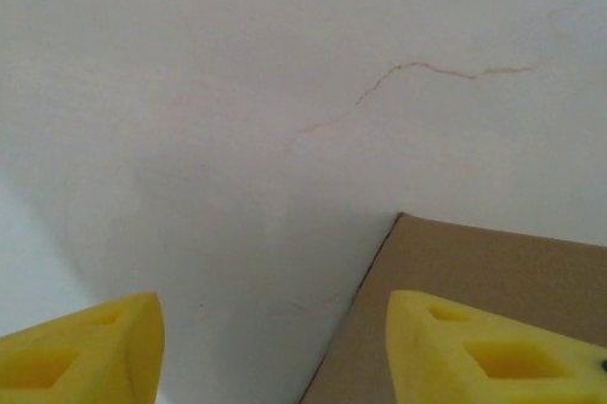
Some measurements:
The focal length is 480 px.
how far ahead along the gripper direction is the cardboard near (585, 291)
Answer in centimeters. 1.0 cm ahead.
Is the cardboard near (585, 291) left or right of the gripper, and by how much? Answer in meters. I'd say 0.068 m right.
